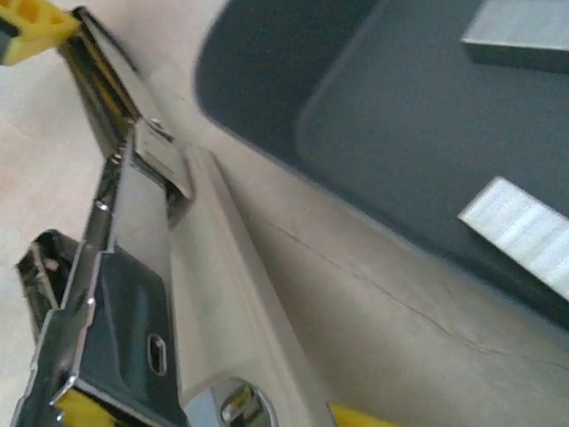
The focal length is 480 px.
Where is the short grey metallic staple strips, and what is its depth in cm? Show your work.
Pixel: (540, 251)
Edges: (528, 270), (567, 218)
Apparent size = sqrt((567 - 528)^2 + (270 - 218)^2) = 65 px
Real size: about 1.2 cm
Depth = focal length * real size / apparent size = 480 * 1.2 / 65 = 8.9 cm
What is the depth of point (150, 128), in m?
0.155
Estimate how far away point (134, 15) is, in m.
0.270
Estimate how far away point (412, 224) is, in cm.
12.0
